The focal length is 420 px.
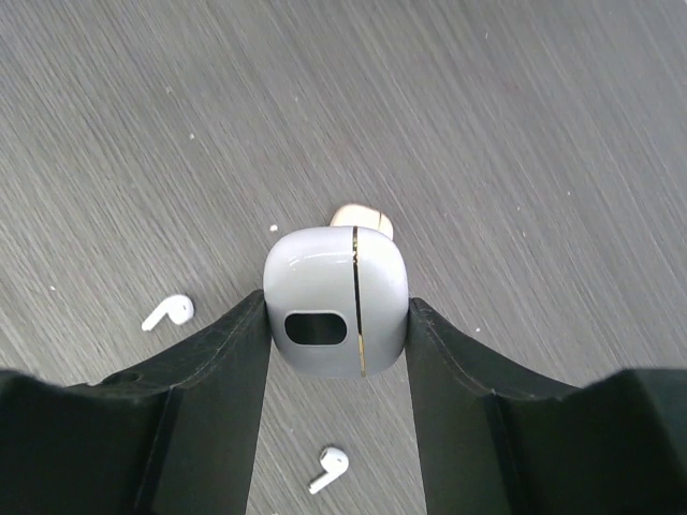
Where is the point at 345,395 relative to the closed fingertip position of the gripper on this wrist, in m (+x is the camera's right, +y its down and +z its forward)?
(0.003, 0.077, 0.138)

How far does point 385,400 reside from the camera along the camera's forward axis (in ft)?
0.97

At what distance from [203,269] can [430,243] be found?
0.542 ft

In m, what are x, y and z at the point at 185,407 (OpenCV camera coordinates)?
(-0.025, 0.024, 0.065)

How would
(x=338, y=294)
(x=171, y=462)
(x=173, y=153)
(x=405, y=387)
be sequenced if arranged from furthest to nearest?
1. (x=405, y=387)
2. (x=173, y=153)
3. (x=338, y=294)
4. (x=171, y=462)

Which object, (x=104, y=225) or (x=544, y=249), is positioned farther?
(x=544, y=249)

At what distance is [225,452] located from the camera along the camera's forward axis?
88mm

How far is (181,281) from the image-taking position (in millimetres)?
265

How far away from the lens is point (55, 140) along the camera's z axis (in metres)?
0.25

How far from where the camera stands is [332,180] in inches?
11.90

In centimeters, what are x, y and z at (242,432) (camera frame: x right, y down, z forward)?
(-2.5, 4.2, 10.1)

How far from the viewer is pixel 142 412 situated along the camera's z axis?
0.05 m

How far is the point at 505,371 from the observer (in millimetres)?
81

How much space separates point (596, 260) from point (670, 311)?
97mm

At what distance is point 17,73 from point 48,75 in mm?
16

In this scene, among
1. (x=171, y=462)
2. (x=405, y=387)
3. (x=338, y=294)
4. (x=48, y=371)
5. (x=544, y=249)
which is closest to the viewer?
(x=171, y=462)

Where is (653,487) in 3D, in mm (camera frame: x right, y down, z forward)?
(24, 18, 33)

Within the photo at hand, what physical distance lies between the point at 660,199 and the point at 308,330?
42.4cm

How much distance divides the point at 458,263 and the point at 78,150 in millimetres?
270

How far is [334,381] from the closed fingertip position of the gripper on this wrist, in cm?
15.2

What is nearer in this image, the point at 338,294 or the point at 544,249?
the point at 338,294

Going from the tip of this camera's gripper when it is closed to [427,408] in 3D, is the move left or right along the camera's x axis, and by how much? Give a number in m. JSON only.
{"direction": "right", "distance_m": 0.023}

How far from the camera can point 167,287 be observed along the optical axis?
0.859 feet

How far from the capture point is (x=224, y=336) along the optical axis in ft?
0.33

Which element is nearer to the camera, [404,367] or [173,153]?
[173,153]

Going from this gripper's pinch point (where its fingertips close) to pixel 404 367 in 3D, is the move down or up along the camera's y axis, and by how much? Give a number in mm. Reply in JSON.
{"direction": "down", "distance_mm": 62}

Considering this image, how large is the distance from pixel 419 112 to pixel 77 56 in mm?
237
